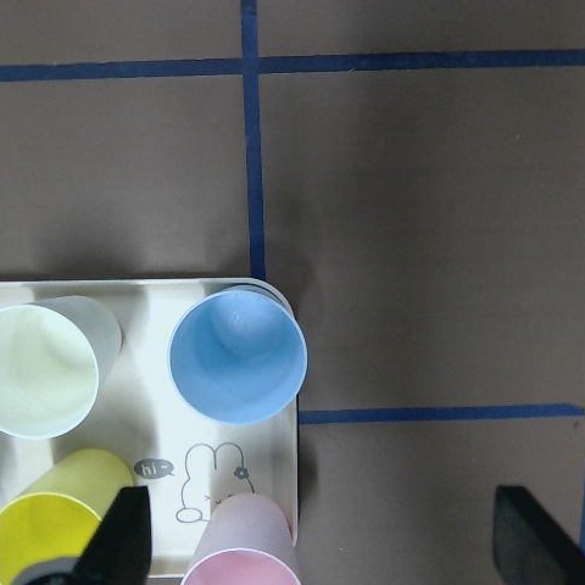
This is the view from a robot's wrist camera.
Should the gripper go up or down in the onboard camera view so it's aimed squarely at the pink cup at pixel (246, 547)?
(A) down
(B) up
(A) down

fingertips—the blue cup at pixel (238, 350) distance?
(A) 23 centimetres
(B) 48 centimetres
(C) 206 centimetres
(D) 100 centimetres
(A) 23 centimetres

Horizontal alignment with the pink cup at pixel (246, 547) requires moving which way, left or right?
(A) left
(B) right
(A) left

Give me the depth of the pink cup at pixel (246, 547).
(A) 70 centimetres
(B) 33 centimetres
(B) 33 centimetres

